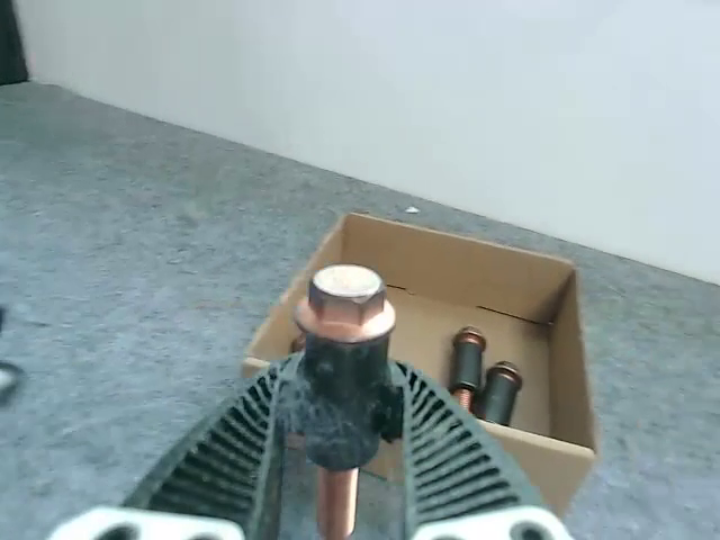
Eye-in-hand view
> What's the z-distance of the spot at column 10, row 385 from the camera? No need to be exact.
26 centimeters.
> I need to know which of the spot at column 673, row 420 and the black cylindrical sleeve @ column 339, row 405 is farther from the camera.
The spot at column 673, row 420.
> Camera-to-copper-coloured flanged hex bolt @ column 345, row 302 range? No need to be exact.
9 centimeters.
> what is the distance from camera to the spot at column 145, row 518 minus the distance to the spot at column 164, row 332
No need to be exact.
-23 centimeters.
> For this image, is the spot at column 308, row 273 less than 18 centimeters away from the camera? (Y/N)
N.
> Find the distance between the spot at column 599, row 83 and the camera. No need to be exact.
39 centimeters.
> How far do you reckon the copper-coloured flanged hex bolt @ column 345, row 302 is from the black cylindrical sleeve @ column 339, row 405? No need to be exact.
2 centimeters.
